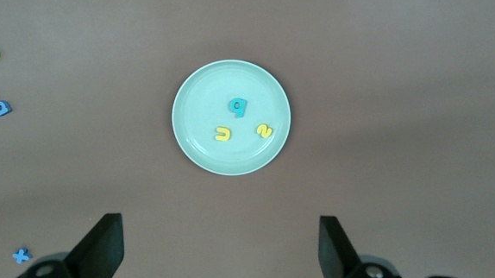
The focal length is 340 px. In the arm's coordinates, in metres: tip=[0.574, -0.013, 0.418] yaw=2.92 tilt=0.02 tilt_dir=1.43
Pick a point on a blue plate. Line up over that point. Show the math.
Blue plate: pixel (231, 108)
Where the gripper would land: (237, 102)
Offset right in the picture ≈ -0.010 m
Offset up in the picture ≈ -0.009 m
Picture right, in the arm's axes = (cos(yaw), sin(yaw)) = (cos(2.92), sin(2.92)) = (-0.976, 0.220)
Picture up, in the arm's axes = (-sin(yaw), cos(yaw)) = (-0.220, -0.976)
Move = offset right × picture right + offset up × picture up = -0.010 × (-0.976, 0.220) + (-0.009) × (-0.220, -0.976) = (0.012, 0.007) m
Target = tip + move = (0.574, -0.013) + (0.012, 0.007) = (0.586, -0.006) m
Distance to move = √(0.012² + 0.007²) = 0.014 m
Lined up before the move (within 0.02 m)? 0.014 < 0.02, so yes
